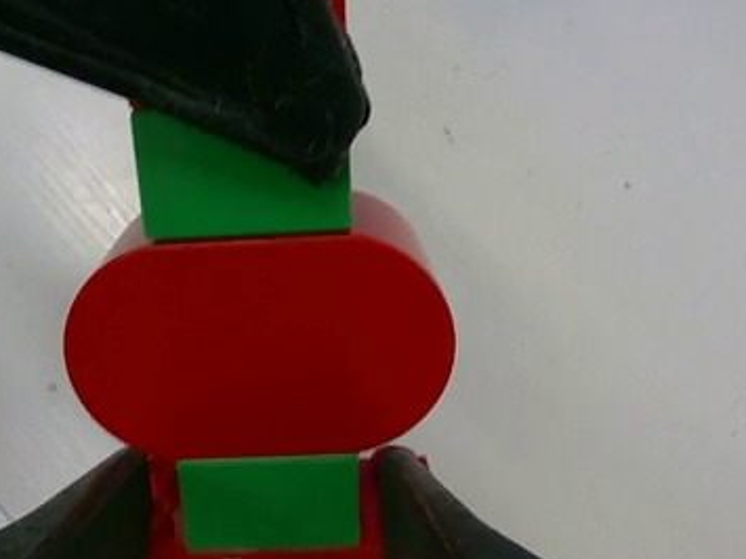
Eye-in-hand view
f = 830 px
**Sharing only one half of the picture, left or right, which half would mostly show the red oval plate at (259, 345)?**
left

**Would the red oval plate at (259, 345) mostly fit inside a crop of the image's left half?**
yes

